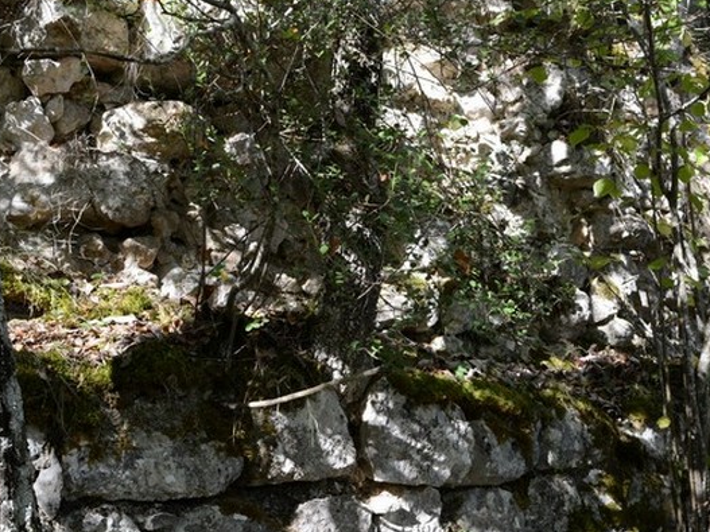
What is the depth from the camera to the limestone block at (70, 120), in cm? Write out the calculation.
Opposite edges: (45, 113), (91, 113)
Actual size parallel to the image plane ~ 27.6 cm
Size in pixels = 91 - 45 = 46 px
Focal length ~ 750 px
Distance = focal length * actual size / size in pixels = 750 * 27.6 / 46 = 450.0 cm
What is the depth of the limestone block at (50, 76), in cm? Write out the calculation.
Opposite edges: (21, 76), (87, 72)
Actual size parallel to the image plane ~ 39.4 cm
Size in pixels = sqrt((87 - 21)**2 + (76 - 72)**2) = 66 px
Distance = focal length * actual size / size in pixels = 750 * 39.4 / 66 = 447.7 cm
